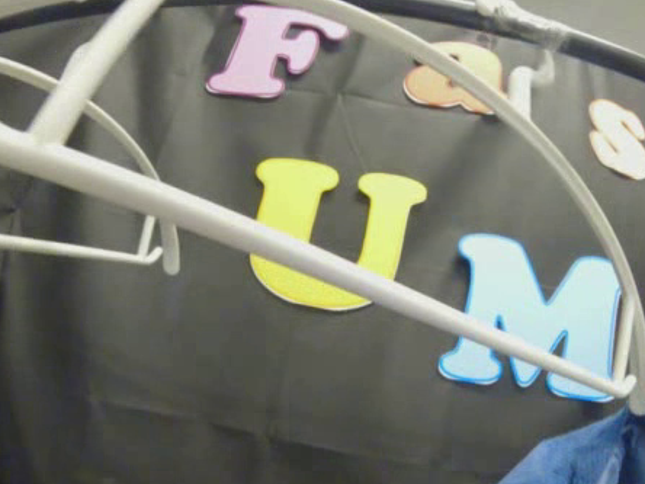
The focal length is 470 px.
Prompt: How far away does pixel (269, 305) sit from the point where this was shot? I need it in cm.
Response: 64.5 centimetres

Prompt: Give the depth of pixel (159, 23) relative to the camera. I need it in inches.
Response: 32.6 inches

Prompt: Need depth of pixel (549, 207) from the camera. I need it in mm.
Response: 734 millimetres

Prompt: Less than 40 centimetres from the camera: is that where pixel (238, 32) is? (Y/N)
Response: N

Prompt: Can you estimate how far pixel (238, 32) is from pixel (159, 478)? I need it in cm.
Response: 91.5 centimetres

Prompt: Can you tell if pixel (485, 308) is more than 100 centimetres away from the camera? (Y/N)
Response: N

